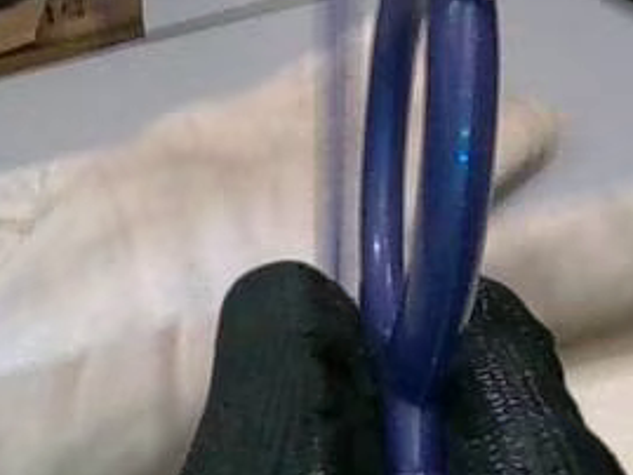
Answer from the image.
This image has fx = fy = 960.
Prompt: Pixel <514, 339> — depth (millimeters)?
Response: 78

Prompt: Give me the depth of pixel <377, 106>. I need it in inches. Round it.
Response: 4

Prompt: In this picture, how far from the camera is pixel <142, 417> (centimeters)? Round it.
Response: 29

